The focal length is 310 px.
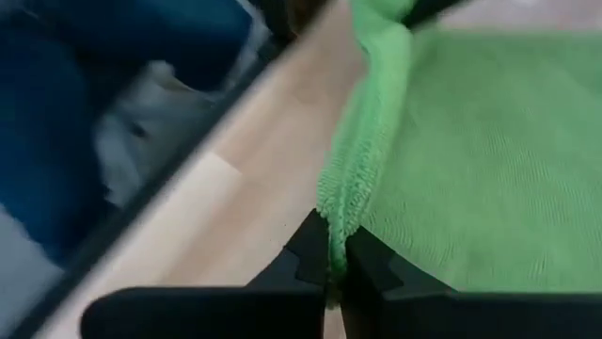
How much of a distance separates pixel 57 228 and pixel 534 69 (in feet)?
2.249

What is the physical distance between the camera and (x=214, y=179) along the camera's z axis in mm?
204

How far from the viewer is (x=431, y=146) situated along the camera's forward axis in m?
0.189

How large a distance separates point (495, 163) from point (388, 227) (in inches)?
3.05

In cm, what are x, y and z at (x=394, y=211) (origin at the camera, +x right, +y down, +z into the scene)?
(5.3, 2.3, 17.4)

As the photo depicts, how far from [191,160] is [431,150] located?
6.19 inches

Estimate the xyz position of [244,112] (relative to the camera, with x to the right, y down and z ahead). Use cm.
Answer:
(-4.2, -4.2, 22.0)

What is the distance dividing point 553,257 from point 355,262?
5.94 inches

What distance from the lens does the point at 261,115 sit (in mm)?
218

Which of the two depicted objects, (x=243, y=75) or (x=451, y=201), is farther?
(x=243, y=75)

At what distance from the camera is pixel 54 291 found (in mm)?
184

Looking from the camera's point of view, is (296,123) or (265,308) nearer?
(265,308)

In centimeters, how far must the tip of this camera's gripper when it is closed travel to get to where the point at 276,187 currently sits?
9.4

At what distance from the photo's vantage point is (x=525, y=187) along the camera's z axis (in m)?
0.176

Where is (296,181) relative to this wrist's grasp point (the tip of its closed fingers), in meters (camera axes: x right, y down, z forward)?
(-0.014, -0.012, 0.091)

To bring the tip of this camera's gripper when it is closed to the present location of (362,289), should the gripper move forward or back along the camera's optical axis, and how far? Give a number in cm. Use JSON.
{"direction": "back", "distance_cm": 3.8}

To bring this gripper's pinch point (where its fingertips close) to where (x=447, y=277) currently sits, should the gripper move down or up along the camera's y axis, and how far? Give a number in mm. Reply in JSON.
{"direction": "down", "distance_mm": 38}

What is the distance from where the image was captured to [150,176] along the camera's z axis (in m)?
0.207

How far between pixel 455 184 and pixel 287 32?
155 mm

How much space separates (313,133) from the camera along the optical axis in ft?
0.693

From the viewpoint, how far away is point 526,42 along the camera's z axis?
0.698 feet

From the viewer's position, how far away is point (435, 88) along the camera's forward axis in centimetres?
20.3

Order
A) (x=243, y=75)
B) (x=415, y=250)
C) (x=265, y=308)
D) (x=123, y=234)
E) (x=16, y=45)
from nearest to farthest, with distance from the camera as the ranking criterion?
(x=265, y=308) → (x=415, y=250) → (x=123, y=234) → (x=243, y=75) → (x=16, y=45)

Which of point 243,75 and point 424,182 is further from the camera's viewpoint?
point 243,75

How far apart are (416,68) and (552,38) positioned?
10.2cm

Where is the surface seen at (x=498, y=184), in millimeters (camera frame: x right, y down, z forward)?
(115, 8, 178)

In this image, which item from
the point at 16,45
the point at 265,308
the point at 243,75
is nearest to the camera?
the point at 265,308
